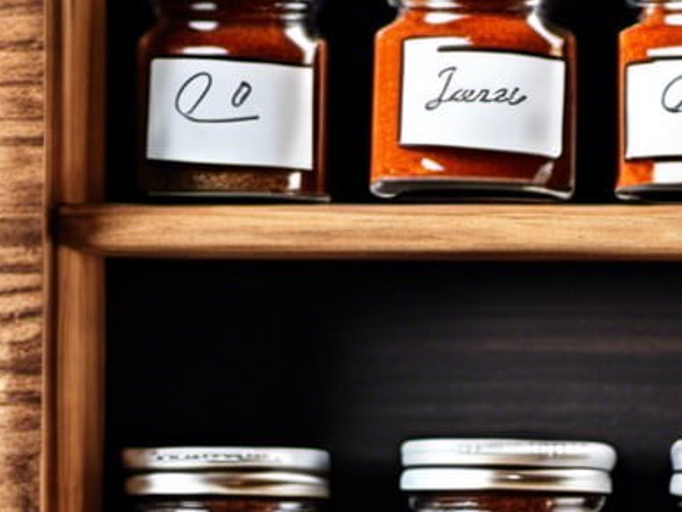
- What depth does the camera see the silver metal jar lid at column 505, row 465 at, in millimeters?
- 961 millimetres
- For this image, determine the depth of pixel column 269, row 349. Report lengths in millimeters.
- 1034 millimetres
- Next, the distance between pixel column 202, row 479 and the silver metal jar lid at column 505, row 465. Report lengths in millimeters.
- 86 millimetres
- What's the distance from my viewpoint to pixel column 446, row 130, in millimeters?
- 959 millimetres
